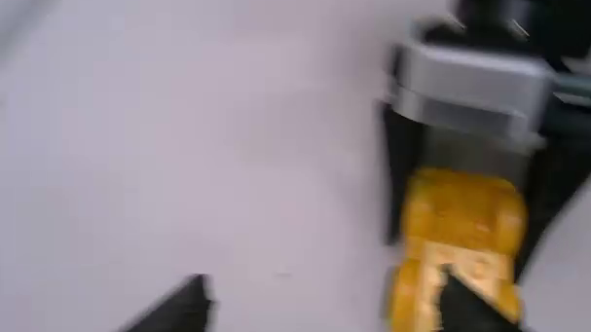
<question>the depth at the car @ (458, 262)? Report lengths in inches.</question>
<answer>Roughly 6.5 inches from the viewpoint.</answer>
<question>For alignment with the car @ (458, 262), what lateral step should the arm take? Report lengths in inches.</question>
<answer>2.4 inches right or so.</answer>
